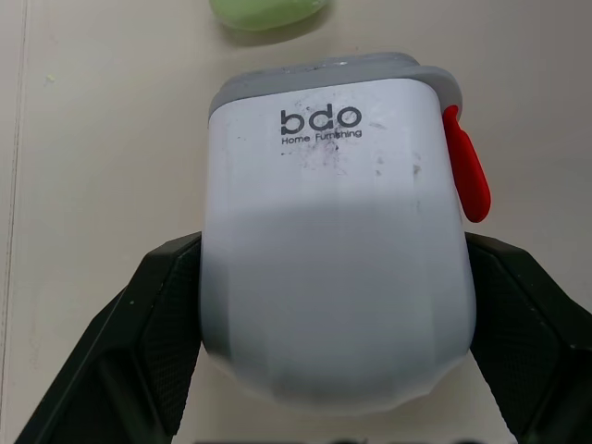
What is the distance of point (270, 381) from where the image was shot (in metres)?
0.071

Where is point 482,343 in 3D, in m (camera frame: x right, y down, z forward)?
(0.040, 0.027, 0.078)

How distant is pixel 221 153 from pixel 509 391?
0.079 metres

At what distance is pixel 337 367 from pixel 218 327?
1.01 inches

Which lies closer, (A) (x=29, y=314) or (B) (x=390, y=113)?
(B) (x=390, y=113)

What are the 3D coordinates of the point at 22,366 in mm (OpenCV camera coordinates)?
(-95, 50, 124)

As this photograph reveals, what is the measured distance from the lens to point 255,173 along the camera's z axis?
0.082 m

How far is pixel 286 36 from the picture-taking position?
14.7 cm

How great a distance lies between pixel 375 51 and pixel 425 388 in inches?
4.63

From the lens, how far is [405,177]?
7.7cm

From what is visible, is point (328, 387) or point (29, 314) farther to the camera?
point (29, 314)

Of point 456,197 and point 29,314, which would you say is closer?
point 456,197

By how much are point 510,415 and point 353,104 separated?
2.83 inches

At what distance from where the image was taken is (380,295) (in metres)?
0.070

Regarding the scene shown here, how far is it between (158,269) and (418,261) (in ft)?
0.172

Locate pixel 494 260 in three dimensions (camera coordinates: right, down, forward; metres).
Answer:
(0.041, 0.008, 0.075)

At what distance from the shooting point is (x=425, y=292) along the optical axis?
0.229 ft

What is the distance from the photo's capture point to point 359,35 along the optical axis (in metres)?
0.140

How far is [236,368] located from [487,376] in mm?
53

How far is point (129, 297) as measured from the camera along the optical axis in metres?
0.066

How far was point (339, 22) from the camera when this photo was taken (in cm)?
14.2
